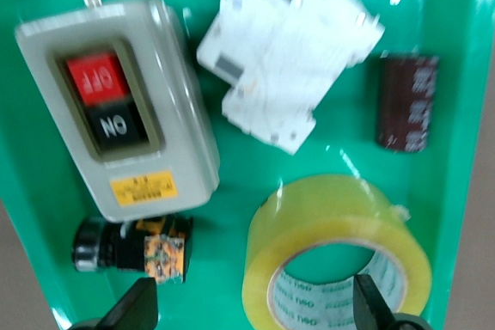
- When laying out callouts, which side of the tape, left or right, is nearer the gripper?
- Left
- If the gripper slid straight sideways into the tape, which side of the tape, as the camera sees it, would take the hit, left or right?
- Left
